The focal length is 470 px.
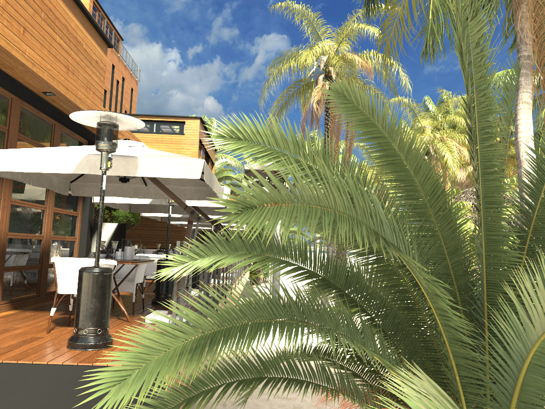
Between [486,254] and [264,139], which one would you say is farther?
[264,139]

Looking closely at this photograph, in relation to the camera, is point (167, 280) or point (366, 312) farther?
point (167, 280)

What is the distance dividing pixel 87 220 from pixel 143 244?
13519mm

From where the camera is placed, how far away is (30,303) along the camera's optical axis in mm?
6882

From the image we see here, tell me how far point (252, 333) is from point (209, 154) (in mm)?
24877

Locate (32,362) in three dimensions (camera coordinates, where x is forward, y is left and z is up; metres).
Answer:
(3.73, 1.89, -1.32)

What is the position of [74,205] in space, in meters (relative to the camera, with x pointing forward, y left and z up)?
(8.41, 3.53, -0.18)

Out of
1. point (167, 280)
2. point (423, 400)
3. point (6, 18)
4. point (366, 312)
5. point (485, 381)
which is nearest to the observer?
point (423, 400)

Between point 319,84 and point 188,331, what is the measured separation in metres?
17.9

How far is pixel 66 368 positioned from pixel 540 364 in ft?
10.9

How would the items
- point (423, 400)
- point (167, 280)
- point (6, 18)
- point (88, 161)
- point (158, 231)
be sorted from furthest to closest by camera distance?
point (158, 231) > point (167, 280) > point (6, 18) > point (88, 161) > point (423, 400)

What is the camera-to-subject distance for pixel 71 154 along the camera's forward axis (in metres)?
5.01

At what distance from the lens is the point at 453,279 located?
11.9ft

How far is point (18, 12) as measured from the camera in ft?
19.7

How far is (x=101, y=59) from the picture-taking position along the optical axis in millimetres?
9051

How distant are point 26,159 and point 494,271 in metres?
4.56

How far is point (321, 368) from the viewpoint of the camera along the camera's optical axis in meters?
3.37

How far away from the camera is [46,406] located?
3684 mm

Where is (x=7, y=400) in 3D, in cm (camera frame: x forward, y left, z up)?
(369, 207, -160)

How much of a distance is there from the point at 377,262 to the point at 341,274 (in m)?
0.53

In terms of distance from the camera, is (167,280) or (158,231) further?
(158,231)

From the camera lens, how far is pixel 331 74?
19863 millimetres

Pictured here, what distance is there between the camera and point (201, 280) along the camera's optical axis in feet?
18.8
